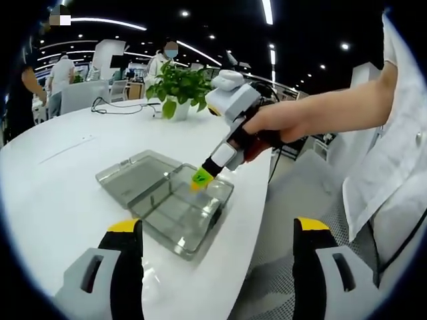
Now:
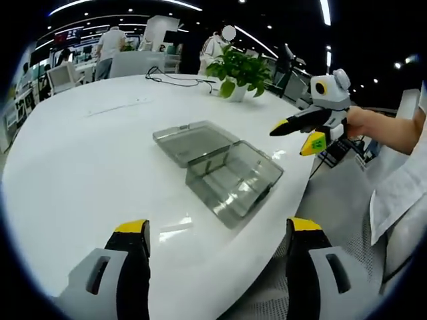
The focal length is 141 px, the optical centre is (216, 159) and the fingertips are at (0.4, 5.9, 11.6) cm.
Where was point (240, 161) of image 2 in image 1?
[187, 186]
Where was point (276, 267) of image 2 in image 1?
[254, 282]
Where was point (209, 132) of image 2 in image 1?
[152, 161]
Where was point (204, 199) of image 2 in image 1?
[154, 237]
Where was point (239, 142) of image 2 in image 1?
[182, 166]
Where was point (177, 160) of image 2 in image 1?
[121, 201]
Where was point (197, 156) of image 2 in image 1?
[138, 194]
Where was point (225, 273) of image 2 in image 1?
[198, 304]
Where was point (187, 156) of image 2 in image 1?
[130, 194]
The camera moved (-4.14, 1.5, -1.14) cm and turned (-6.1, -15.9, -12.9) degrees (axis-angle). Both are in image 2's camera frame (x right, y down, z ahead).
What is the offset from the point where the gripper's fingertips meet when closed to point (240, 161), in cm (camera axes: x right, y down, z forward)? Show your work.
In image 1: (187, 186)
Lens distortion: too large to triangulate
Depth by eye ≈ 32.7 cm
Right of the camera = (x - centre x) * depth / focal length = (240 - 216) * 32.7 / 141 = 5.6 cm
Down from the camera = (y - centre y) * depth / focal length = (161 - 159) * 32.7 / 141 = 0.5 cm
Offset = (right, down, depth) - fingertips = (5.6, 0.5, 32.7) - (0.4, 5.9, 11.6) = (5.2, -5.4, 21.1) cm
Between the fingers? no
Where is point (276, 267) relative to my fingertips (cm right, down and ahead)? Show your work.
In image 1: (254, 282)
Lens distortion: too large to triangulate
Depth by eye ≈ 16.3 cm
Right of the camera ≈ 9.7 cm
Down from the camera ≈ 17.4 cm
Offset = (right, down, depth) - fingertips = (9.7, 17.4, 16.3) - (0.4, 5.9, 11.6) = (9.3, 11.5, 4.7) cm
Between the fingers? no
